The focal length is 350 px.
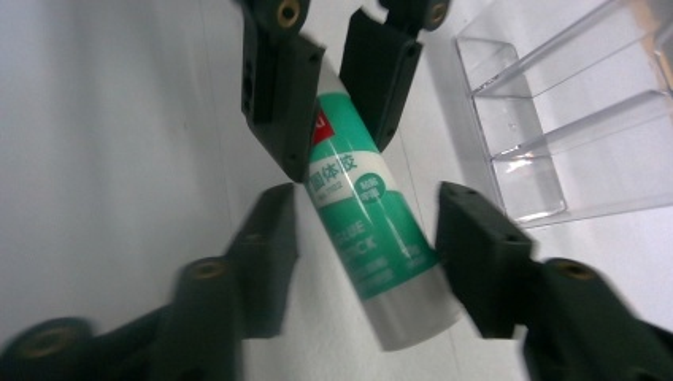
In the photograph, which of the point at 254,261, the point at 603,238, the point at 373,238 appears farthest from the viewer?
the point at 603,238

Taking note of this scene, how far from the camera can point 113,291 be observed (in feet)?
0.379

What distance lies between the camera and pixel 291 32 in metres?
0.073

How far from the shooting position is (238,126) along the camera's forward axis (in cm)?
14.7

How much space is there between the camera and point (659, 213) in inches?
10.28

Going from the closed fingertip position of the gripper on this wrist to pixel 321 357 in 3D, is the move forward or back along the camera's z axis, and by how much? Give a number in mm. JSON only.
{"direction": "forward", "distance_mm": 24}

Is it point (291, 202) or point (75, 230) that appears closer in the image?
point (291, 202)

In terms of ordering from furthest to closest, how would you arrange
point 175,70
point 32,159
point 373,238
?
point 175,70
point 32,159
point 373,238

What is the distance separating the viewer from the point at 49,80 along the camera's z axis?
0.123 meters

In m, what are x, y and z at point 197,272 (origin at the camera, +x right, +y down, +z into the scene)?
(-0.025, 0.015, 0.063)

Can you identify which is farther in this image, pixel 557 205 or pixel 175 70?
pixel 557 205

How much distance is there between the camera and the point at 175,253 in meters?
0.126

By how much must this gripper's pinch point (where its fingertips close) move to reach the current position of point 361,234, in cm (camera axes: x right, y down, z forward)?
(-0.2, 0.5, -2.2)

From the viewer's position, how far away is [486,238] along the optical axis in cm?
6.8

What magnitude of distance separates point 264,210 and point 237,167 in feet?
0.214

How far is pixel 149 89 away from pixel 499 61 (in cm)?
21.2

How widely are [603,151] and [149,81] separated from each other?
0.193 meters

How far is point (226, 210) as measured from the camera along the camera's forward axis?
13.7 centimetres

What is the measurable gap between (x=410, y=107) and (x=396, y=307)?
0.135 meters

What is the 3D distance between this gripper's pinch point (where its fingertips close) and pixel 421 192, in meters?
0.074

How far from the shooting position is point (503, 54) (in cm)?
23.5

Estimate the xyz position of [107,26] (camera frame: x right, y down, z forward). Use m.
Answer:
(-0.090, -0.065, 0.135)

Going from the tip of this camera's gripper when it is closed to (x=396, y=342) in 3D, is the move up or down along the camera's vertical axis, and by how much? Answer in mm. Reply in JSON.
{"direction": "down", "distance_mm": 28}

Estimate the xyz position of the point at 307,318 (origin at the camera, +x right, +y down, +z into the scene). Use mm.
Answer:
(-12, 52, 139)

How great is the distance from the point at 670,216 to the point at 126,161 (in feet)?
1.199

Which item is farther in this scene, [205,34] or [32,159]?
[205,34]

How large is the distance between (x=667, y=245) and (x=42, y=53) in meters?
0.386
